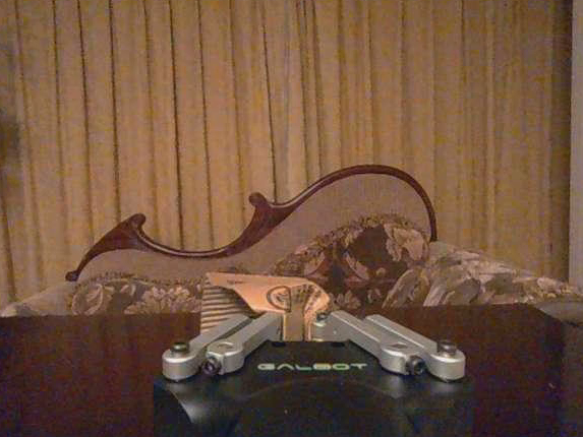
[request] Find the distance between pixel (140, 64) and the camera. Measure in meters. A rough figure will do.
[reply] 2.26 m
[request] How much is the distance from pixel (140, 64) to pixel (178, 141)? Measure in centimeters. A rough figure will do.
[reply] 49 cm
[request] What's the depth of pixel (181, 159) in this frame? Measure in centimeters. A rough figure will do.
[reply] 232 cm
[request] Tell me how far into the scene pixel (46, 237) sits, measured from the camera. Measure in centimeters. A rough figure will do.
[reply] 234 cm
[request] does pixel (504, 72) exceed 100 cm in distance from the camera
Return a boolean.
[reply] true
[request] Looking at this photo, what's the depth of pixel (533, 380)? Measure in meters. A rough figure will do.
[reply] 0.42 m
